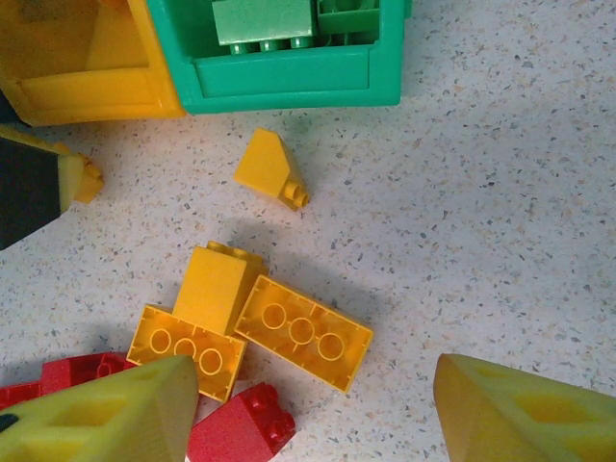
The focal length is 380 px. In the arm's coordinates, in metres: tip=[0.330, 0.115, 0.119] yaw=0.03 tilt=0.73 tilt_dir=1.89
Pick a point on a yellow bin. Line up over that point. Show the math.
Yellow bin: pixel (82, 60)
Going straight down, the gripper lands at: (361, 351)
Error right in the picture ~ -0.198 m
Error up in the picture ~ 0.204 m
Picture right, in the arm's axes = (cos(yaw), sin(yaw)) = (cos(0.03), sin(0.03)) = (1.000, 0.030)
Picture up, in the arm's axes = (-sin(yaw), cos(yaw)) = (-0.030, 1.000)
Move = error right * picture right + error up * picture up = -0.198 * (1.000, 0.030) + 0.204 * (-0.030, 1.000) = (-0.204, 0.198) m
New position = tip + move = (0.330, 0.115) + (-0.204, 0.198) = (0.126, 0.313) m
Length of the move = sqrt((-0.204)**2 + 0.198**2) = 0.284 m
Lined up before the move (within 0.02 m)? 0.284 >= 0.02, so no
